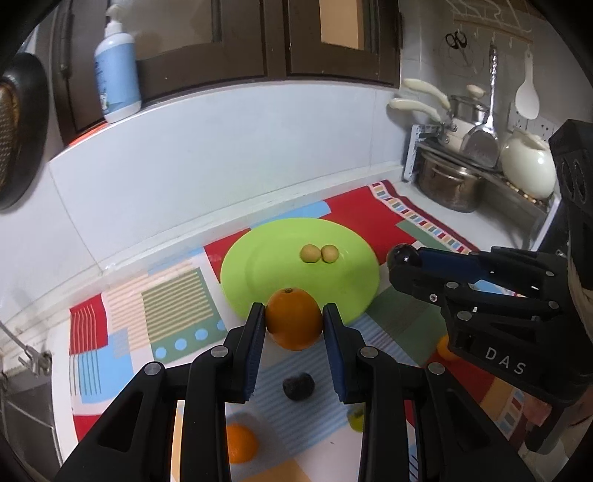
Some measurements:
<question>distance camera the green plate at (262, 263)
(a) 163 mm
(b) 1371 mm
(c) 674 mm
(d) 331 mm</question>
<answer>(d)</answer>
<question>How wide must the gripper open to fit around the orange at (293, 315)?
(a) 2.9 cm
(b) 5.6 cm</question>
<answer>(a)</answer>
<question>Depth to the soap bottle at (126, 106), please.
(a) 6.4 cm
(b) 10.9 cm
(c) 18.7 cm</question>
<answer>(c)</answer>
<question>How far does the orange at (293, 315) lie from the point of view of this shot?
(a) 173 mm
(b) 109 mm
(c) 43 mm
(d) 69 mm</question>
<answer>(b)</answer>
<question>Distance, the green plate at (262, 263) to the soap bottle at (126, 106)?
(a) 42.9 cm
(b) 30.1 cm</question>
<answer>(b)</answer>
